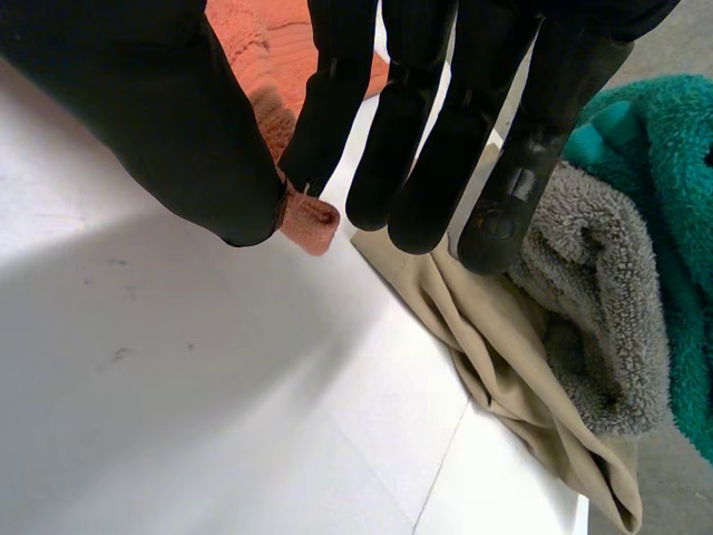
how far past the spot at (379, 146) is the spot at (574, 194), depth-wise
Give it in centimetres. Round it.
6cm
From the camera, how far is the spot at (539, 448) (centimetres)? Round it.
28cm
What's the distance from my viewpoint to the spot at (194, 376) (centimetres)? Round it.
16cm
